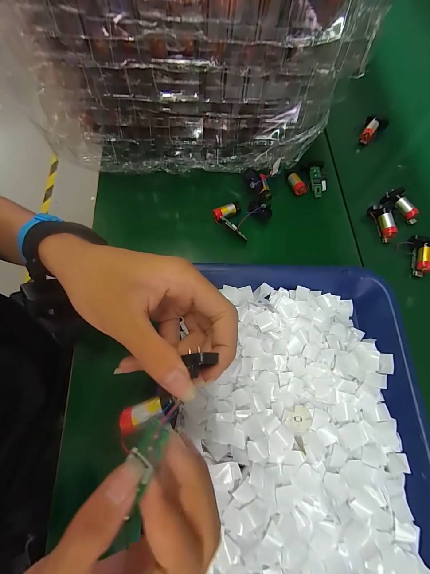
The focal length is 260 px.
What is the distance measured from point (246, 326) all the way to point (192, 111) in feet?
0.749

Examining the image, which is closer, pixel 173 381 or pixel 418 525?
pixel 173 381

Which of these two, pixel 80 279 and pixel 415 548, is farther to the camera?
pixel 415 548

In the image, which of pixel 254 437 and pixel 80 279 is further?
pixel 254 437

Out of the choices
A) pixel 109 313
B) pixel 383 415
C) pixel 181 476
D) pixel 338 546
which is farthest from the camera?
pixel 383 415

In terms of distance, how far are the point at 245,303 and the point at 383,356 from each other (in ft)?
0.502

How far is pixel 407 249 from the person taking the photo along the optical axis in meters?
0.341

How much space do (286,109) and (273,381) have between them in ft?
0.935

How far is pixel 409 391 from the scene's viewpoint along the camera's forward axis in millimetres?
246

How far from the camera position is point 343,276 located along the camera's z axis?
11.39 inches

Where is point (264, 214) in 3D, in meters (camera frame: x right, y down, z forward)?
(0.063, -0.093, 0.332)

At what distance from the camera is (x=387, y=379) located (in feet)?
0.855

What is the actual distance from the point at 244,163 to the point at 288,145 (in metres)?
0.060

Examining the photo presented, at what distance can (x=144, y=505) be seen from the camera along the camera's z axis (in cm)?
12.2

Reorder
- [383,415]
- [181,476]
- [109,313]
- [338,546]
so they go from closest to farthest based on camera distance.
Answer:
[181,476] < [109,313] < [338,546] < [383,415]

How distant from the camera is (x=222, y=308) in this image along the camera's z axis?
0.163 metres

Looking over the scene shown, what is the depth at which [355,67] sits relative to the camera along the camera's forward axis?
229mm

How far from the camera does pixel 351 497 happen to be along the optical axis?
9.12 inches

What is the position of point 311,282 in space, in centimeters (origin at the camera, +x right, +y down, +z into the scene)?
(10.8, -0.5, 29.3)

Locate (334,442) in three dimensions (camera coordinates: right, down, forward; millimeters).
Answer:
(111, 144, 241)

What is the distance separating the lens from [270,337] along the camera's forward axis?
267 mm

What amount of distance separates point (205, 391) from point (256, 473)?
80 mm

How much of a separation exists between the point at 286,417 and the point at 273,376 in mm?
38
